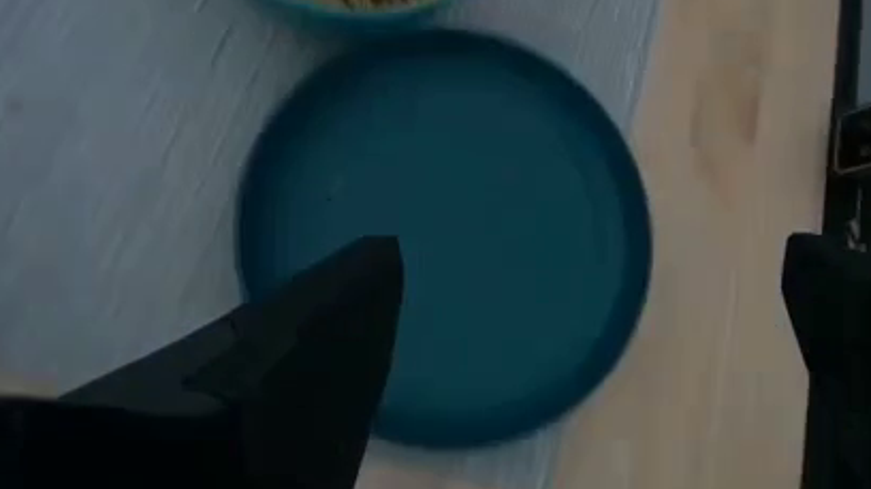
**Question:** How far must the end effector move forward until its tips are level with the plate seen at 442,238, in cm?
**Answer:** 21.0 cm.

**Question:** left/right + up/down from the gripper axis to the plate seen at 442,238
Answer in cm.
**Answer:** 5.9 cm left, 10.4 cm down.

